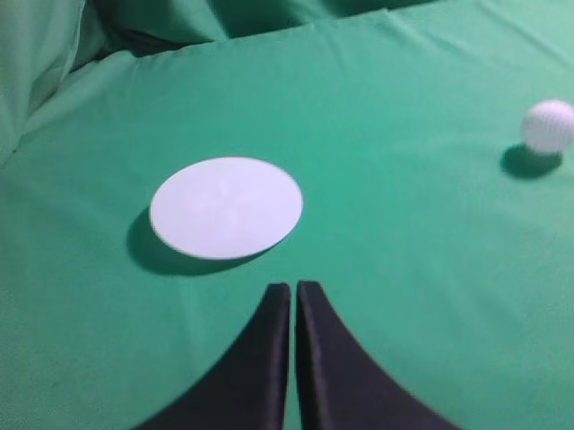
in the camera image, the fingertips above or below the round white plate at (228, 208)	below
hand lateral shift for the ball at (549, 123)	right by 19cm
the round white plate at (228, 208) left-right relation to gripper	left
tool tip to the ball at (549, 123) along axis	23cm
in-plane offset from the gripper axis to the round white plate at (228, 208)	left by 5cm / down by 6cm
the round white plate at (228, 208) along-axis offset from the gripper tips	22cm
